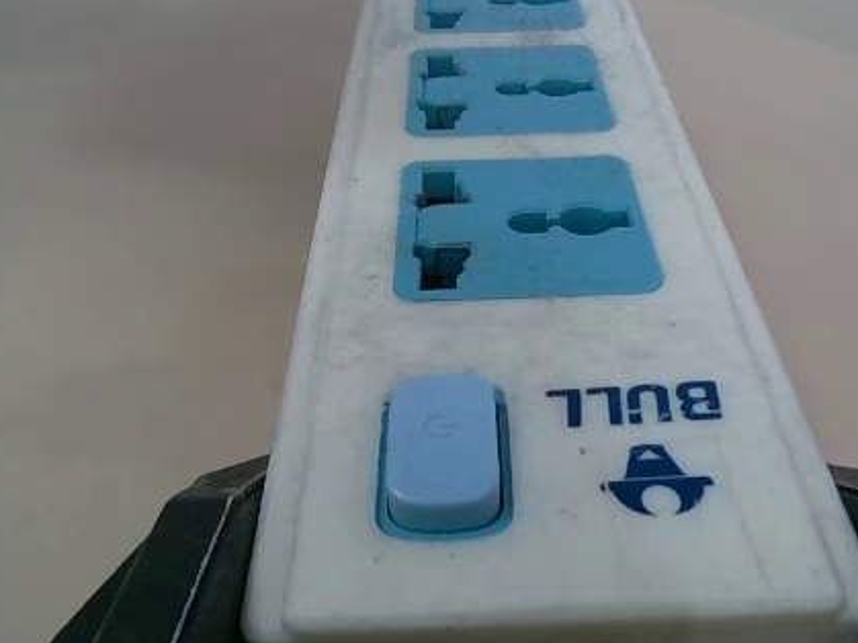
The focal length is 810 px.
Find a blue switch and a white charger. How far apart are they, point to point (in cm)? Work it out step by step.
Blue switch: pixel (441, 486), depth ~ 7.1 cm
White charger: pixel (553, 533), depth ~ 7.1 cm
Gap in the image plane ~ 1.1 cm
Depth gap = 7.1 - 7.1 = 0.0 cm
Straight-line distance = sqrt(gap in the image plane**2 + depth gap**2) = sqrt(1.1**2 + 0.0**2) = 1.1 cm
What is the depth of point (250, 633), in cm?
6.7
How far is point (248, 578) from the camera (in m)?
0.070
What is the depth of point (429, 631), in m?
0.066
